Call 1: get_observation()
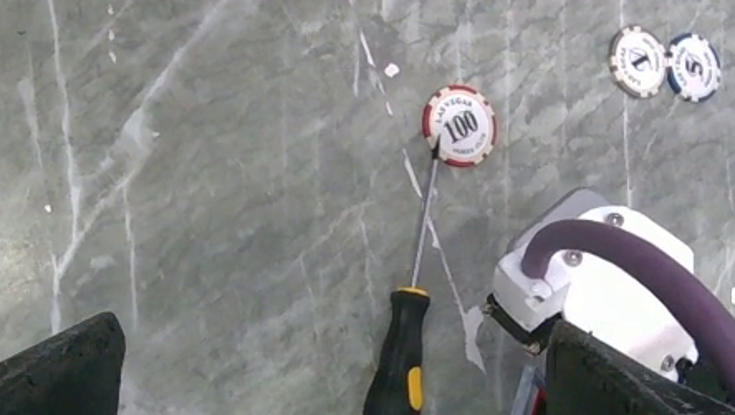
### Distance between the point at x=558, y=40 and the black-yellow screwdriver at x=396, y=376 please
7.8 inches.

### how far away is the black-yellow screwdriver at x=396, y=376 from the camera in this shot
12.1 inches.

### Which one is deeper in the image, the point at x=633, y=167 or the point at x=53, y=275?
The point at x=633, y=167.

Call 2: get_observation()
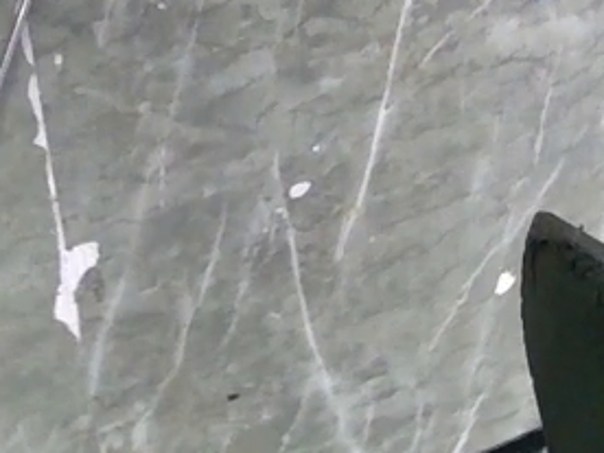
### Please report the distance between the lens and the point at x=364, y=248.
13.9 inches.

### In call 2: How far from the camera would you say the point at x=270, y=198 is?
13.0 inches.

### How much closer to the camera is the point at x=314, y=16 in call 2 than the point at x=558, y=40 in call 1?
2.6 inches.

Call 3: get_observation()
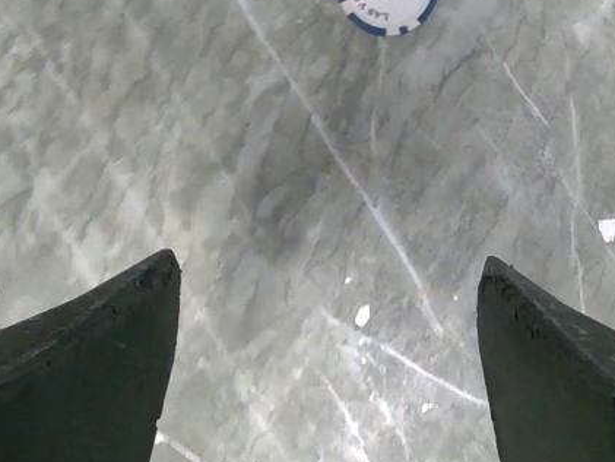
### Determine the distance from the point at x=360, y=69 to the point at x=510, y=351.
6.0 inches.

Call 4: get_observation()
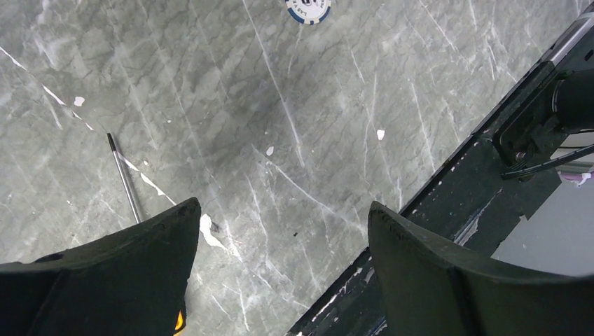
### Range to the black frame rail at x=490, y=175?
12.8 inches.

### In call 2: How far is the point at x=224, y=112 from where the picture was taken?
12.3 inches.

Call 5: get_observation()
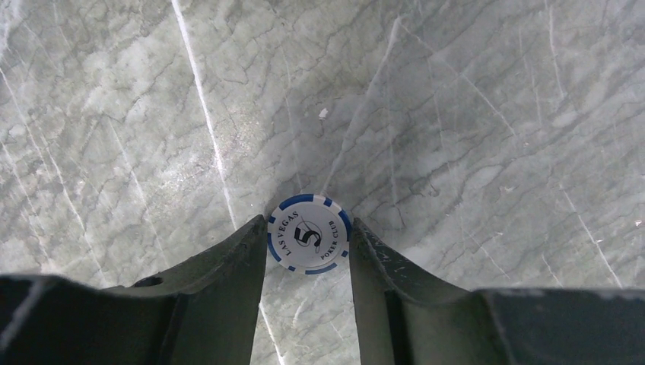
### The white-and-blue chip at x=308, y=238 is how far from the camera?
5.9 inches.

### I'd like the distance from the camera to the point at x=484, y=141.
5.5 inches.

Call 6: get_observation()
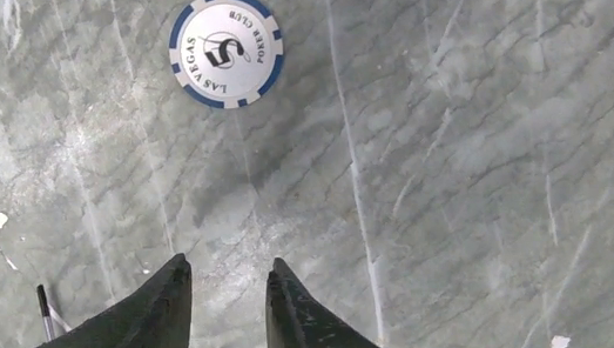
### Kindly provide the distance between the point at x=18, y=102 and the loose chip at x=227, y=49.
3.1 inches.

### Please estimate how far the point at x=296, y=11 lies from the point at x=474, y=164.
3.6 inches.

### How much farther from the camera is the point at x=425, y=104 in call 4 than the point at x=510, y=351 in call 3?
7.1 inches.

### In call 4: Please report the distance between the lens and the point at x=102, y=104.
8.5 inches.

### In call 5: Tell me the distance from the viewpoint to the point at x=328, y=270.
6.2 inches.

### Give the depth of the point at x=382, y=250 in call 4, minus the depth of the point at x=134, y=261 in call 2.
-7.5 inches.

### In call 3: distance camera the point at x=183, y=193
9.7 inches.

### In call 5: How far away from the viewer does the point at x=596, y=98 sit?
5.3 inches.

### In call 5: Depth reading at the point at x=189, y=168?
5.8 inches.

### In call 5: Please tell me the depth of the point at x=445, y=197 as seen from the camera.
5.8 inches.

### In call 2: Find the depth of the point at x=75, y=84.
11.3 inches.

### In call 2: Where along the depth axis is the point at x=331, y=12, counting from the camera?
12.6 inches.

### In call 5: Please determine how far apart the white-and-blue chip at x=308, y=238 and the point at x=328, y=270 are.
0.8 inches.

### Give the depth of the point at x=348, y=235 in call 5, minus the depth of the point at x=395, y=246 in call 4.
1.7 inches.

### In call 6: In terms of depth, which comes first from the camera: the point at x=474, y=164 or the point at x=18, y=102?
The point at x=18, y=102.

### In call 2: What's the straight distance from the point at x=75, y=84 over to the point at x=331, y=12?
3.6 inches.

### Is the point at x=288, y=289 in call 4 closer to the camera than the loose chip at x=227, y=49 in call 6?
No.

